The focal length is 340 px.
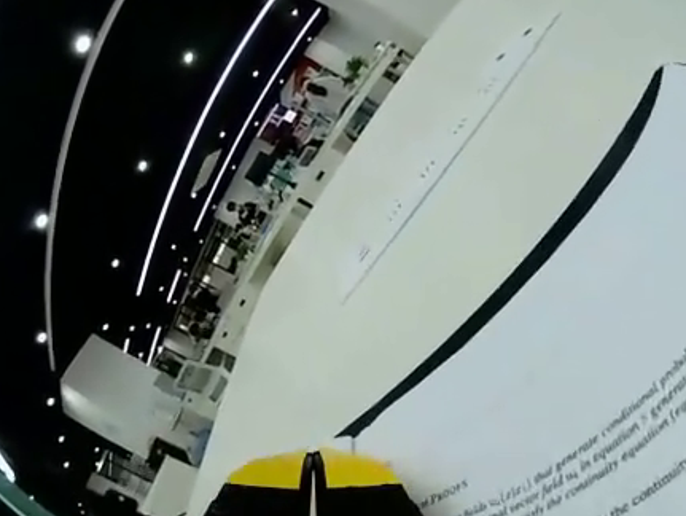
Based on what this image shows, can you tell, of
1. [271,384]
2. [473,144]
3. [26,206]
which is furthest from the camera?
[26,206]

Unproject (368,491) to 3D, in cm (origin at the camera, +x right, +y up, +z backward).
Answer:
(0.8, -6.1, -7.4)

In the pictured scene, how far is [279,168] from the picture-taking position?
5609mm

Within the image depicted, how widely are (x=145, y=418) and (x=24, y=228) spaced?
106.70 inches

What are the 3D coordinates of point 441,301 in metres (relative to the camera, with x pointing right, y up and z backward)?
(0.048, -0.020, -0.159)

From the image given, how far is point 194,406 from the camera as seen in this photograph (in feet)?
9.476

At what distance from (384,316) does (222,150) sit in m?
6.358

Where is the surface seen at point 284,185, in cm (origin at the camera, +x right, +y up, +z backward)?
(-98.8, 126.6, -567.4)

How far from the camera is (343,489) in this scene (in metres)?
0.074

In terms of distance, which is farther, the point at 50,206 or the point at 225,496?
the point at 50,206

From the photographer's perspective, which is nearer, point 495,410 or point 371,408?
point 495,410

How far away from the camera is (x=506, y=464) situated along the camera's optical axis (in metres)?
0.069

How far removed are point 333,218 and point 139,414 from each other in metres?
4.194

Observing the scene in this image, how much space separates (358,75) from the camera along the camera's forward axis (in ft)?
15.845

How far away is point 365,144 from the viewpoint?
0.698 metres

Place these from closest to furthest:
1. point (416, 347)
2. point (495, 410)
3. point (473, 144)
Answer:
point (495, 410) < point (416, 347) < point (473, 144)

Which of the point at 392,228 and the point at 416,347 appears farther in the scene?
the point at 392,228

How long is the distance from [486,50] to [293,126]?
4.797 m

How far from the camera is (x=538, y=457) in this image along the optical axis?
0.203 ft

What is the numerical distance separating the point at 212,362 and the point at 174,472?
152.2 cm

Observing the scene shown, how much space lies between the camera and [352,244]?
36.1 cm

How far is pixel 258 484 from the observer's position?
73 mm

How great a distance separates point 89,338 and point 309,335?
507.1 centimetres
